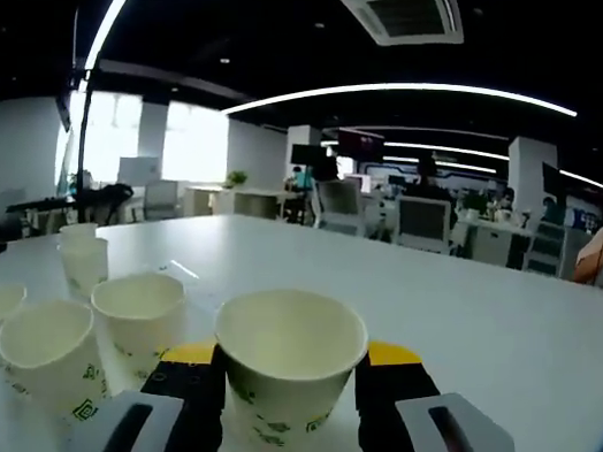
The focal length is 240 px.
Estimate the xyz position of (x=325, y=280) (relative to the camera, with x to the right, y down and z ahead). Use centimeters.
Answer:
(4.2, 9.4, 41.6)

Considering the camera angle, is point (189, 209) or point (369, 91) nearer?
point (369, 91)

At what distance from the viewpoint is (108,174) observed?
138.77 inches

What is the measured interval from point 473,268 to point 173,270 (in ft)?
2.318

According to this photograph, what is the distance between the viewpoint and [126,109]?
353.6 cm

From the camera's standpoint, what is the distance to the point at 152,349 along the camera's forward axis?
0.116m

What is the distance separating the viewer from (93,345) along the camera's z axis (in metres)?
0.084

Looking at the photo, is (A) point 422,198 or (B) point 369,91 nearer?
(A) point 422,198

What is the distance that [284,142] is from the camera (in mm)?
7043

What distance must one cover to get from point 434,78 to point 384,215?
7.331 feet

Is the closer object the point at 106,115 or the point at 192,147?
the point at 106,115

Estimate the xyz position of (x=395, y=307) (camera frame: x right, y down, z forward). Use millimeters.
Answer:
(139, 118, 325)

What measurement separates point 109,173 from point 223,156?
2854 mm

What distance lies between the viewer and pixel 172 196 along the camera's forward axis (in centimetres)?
273.2

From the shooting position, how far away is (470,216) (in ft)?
7.583

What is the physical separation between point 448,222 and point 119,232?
71.34 inches

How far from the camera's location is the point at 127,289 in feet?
0.469
